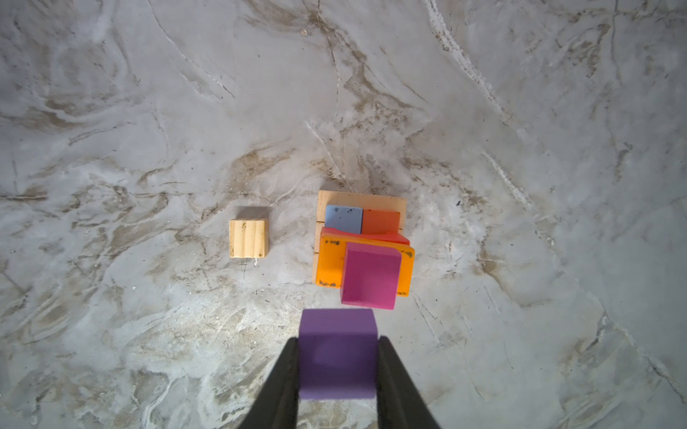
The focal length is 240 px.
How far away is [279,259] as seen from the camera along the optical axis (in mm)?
218

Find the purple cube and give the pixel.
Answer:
(337, 353)

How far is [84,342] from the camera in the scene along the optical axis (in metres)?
0.22

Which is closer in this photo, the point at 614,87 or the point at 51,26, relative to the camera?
the point at 51,26

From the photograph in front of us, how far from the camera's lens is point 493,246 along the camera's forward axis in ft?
0.74

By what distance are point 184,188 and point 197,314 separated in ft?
0.35

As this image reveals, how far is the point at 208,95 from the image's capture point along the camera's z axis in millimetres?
203

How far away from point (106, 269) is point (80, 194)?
0.06 m

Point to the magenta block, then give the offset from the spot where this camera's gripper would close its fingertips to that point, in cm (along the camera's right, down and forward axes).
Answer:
[369, 276], offset (1.8, -1.9, 3.5)

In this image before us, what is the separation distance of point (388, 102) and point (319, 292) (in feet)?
0.56

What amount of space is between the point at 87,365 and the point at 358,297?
10.63 inches

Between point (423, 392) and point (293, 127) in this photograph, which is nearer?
point (293, 127)

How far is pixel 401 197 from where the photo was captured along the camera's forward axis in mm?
217

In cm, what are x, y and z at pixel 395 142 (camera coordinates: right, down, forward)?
(5.1, -5.8, 21.3)

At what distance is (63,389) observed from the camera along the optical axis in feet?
0.72

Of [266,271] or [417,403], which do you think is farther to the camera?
[266,271]

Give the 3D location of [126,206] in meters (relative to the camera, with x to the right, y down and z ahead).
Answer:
(-0.183, -0.005, 0.208)

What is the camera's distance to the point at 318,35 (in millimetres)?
202

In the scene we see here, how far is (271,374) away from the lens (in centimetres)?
7.4
